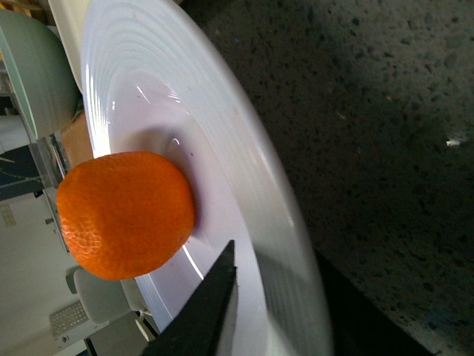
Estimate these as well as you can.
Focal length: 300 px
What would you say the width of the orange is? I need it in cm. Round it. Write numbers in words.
six centimetres

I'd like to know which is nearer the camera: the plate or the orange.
the plate

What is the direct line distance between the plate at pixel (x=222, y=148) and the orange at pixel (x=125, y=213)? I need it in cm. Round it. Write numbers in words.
eight centimetres

